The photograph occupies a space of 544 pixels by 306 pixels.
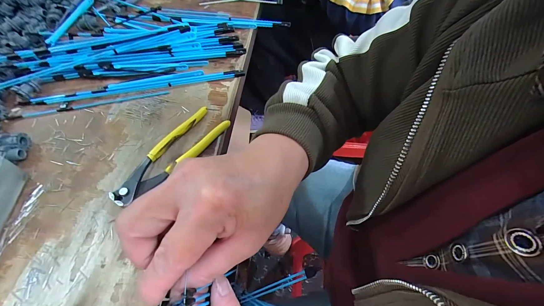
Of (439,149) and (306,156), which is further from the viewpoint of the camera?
(306,156)

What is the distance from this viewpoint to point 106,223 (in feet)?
0.89

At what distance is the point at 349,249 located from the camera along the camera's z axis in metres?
0.27

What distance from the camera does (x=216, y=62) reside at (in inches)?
16.58

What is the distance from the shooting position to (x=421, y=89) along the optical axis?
17.8cm

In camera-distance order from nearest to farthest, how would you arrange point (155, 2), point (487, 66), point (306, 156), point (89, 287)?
point (487, 66) → point (306, 156) → point (89, 287) → point (155, 2)

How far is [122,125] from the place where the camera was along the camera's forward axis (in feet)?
1.13

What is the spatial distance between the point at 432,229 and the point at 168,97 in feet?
1.22

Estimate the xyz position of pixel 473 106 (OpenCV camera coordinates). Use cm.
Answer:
(11.1, -2.5, 13.4)

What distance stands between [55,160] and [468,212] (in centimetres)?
42.9

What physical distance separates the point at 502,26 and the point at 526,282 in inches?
5.01

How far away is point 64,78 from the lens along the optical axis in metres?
0.39

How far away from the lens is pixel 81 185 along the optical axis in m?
0.29

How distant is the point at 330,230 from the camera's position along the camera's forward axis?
42.3 centimetres

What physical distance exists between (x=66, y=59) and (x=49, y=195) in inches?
8.96

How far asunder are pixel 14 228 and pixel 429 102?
413 mm

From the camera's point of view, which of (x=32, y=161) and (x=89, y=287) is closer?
(x=89, y=287)

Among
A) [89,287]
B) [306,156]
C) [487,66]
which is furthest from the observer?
[89,287]

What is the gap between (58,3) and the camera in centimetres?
49.6

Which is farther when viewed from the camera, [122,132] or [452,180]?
[122,132]

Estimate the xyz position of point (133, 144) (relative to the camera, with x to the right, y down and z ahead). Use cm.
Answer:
(-18.7, -1.2, 32.9)

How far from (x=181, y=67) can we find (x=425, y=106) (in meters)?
0.37

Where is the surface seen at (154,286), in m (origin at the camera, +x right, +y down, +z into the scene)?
(-0.061, 0.069, 0.126)
